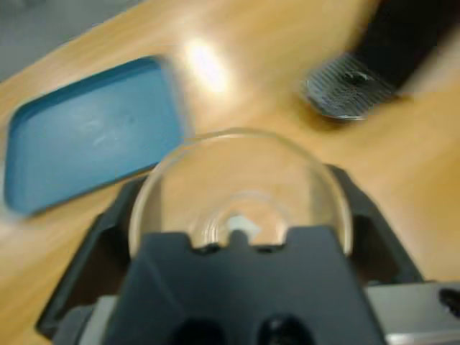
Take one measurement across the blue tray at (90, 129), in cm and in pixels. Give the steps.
Physical size ≈ 23.9 cm
Opposite edges: (5, 168), (177, 99)
Size in pixels = √((177 − 5)² + (168 − 99)²) = 185 px
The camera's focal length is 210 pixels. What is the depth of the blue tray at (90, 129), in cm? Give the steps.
Distance from the camera = focal length × physical size / size in pixels = 210 × 23.9 / 185 = 27.1 cm
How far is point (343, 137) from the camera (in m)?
0.238
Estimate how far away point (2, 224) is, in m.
0.245
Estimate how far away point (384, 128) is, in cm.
23.7
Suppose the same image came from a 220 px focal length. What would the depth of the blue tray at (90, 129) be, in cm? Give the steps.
Distance from the camera = focal length × physical size / size in pixels = 220 × 23.9 / 185 = 28.4 cm
